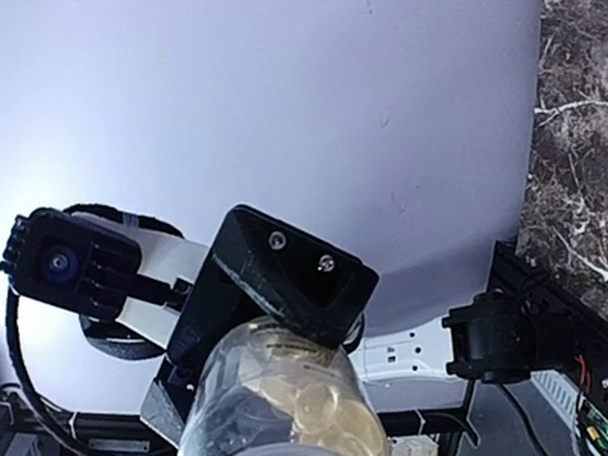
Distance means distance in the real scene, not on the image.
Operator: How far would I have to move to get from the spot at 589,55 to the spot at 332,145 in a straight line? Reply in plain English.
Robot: The spot at 332,145 lies at a distance from the spot at 589,55 of about 327 millimetres.
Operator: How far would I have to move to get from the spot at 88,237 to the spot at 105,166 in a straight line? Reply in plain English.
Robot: The spot at 105,166 lies at a distance from the spot at 88,237 of about 471 millimetres.
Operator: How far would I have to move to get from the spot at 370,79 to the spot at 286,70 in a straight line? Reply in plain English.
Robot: The spot at 286,70 lies at a distance from the spot at 370,79 of about 104 millimetres.
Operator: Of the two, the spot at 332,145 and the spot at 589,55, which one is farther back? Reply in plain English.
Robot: For the spot at 332,145 versus the spot at 589,55, the deeper object is the spot at 332,145.
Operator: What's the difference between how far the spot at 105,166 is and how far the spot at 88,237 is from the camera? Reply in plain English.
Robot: The offset in depth of the spot at 105,166 relative to the spot at 88,237 is 433 millimetres.
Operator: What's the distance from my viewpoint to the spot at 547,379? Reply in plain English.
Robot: Looking through the camera, the spot at 547,379 is about 551 millimetres away.
